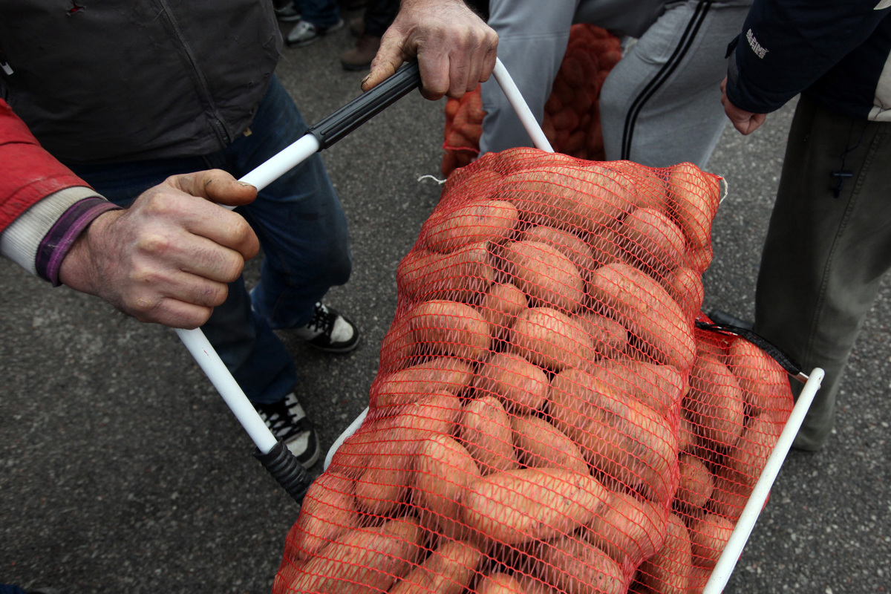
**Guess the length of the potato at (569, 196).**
5.2 inches.

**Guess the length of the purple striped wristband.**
3.0 inches.

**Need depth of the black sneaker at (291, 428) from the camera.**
43.1 inches.

